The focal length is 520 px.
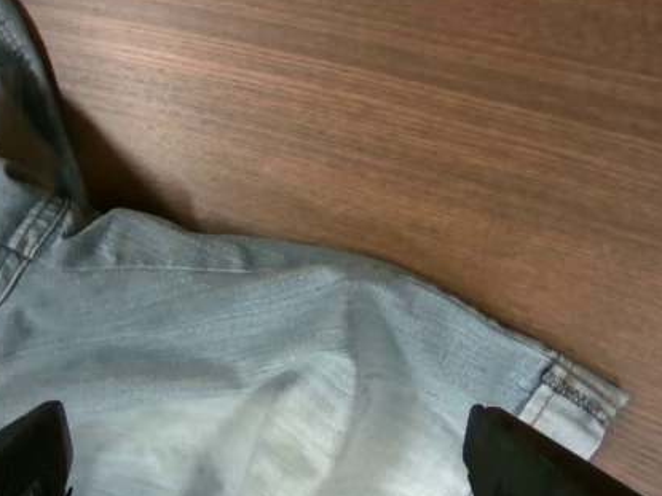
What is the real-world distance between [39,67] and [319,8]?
0.578ft

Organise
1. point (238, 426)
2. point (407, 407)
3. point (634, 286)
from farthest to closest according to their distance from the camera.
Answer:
1. point (238, 426)
2. point (407, 407)
3. point (634, 286)

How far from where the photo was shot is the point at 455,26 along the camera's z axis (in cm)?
24.6

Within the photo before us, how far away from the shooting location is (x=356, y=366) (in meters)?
0.270

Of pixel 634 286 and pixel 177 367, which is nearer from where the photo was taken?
pixel 634 286

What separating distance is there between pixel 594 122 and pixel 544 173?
29mm

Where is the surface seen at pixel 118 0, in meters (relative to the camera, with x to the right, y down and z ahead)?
(-0.121, -0.142, 0.282)

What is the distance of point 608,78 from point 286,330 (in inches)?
7.40

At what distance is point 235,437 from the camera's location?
290 millimetres

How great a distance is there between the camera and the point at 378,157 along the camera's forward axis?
25.9cm

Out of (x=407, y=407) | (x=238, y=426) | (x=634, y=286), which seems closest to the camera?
(x=634, y=286)

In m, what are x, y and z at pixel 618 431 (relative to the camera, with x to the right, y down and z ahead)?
(0.129, 0.083, 0.248)

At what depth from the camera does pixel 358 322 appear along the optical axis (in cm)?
26.6

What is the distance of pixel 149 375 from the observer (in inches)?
11.04

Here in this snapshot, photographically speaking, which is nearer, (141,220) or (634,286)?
(634,286)

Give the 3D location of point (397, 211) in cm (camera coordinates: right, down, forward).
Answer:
(3.2, -1.8, 26.0)

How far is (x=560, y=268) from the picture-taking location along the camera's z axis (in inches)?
9.72

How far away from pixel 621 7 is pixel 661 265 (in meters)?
0.113

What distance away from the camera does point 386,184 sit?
260 mm

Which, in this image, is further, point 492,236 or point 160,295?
point 160,295

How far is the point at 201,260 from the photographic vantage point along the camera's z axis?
27.5cm

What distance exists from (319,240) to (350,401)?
0.280 feet

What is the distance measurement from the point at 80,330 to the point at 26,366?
0.043 metres
